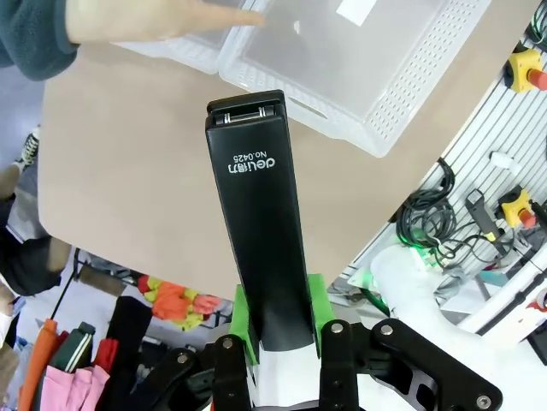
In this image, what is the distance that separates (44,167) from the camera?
1.378ft

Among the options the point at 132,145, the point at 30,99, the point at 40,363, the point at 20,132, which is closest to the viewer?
the point at 132,145

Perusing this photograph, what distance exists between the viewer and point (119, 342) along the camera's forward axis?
1.309 m

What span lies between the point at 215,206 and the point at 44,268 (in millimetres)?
1214

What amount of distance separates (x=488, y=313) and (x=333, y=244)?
748 millimetres

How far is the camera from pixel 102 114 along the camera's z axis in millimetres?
378

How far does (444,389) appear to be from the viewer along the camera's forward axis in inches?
2.74

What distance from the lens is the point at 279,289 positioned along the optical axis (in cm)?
12.5

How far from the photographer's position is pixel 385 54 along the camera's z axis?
34.4 cm

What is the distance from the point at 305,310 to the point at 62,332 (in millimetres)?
1629

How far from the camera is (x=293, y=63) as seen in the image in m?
0.353

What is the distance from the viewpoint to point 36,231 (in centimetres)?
156.1

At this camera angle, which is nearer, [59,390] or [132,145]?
[132,145]

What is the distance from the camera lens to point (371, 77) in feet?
1.192

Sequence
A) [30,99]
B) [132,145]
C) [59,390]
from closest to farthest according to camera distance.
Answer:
1. [132,145]
2. [59,390]
3. [30,99]

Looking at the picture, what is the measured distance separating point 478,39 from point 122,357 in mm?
1668

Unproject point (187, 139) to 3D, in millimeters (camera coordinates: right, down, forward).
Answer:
(-120, -98, 412)

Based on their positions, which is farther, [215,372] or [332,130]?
[332,130]

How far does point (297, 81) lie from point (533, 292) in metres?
1.016

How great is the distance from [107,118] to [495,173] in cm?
79.7

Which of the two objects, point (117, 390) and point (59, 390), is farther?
point (117, 390)

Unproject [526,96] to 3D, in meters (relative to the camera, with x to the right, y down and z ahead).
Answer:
(0.551, -0.249, 0.482)

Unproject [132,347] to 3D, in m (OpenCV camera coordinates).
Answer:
(-0.715, 0.691, 1.358)
